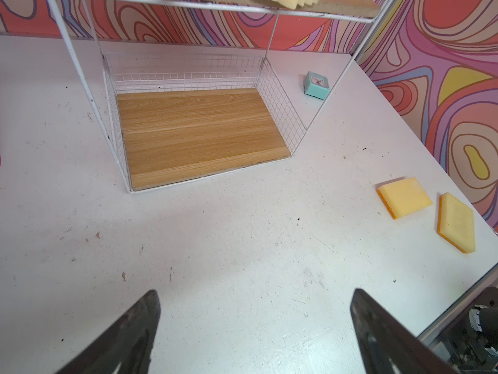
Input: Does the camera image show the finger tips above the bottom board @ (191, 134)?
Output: No.
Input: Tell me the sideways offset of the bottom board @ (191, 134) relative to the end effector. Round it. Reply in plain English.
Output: Best guess: 4 inches left.
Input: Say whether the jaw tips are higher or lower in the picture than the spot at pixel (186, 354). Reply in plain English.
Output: In the picture, the jaw tips appear higher than the spot at pixel (186, 354).
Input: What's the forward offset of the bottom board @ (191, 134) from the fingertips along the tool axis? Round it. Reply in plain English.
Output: Roughly 13 inches.
